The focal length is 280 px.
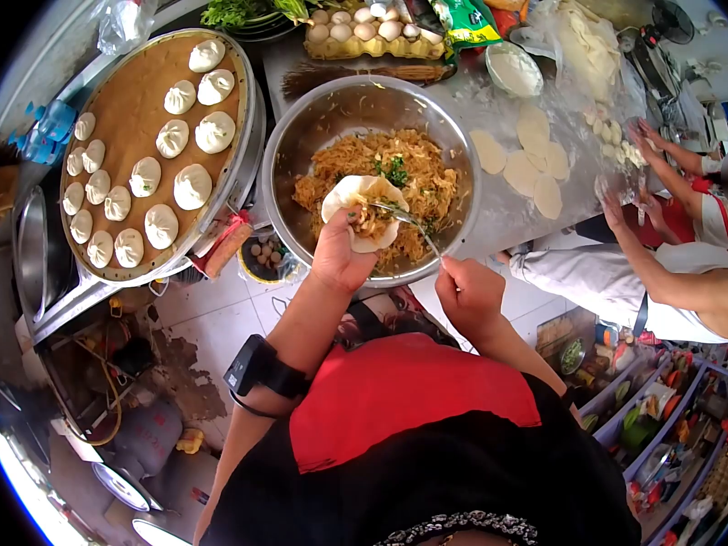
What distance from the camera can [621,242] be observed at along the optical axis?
53.4 cm

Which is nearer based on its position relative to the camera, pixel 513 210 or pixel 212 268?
pixel 212 268

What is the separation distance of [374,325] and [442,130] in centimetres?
37.1

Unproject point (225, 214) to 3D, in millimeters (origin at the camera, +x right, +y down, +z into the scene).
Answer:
(-247, -103, 447)

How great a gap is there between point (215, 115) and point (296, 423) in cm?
43.0

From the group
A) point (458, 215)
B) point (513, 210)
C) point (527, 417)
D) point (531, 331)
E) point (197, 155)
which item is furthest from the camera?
point (531, 331)

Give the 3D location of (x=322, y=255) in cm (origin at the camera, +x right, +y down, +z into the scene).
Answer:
(-4.8, -2.0, 32.2)

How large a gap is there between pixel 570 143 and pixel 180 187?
0.96 meters

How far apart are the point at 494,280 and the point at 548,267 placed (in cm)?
87.4

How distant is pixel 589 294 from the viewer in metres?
0.71

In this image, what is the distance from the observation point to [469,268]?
28.1 cm

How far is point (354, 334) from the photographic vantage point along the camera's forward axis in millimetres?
437

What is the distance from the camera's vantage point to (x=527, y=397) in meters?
0.19

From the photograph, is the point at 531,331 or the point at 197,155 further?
the point at 531,331

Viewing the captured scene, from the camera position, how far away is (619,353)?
1.60 metres

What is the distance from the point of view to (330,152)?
1.555 feet

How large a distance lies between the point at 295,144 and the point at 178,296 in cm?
126.0

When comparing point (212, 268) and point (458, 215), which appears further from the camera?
point (458, 215)

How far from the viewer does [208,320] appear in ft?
4.44

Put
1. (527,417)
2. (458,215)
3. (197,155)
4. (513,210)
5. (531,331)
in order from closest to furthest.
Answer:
(527,417) < (197,155) < (458,215) < (513,210) < (531,331)

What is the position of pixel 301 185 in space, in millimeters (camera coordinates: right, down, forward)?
(-109, -150, 454)

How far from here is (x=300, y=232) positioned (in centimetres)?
47.0

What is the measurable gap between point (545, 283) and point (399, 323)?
0.84m
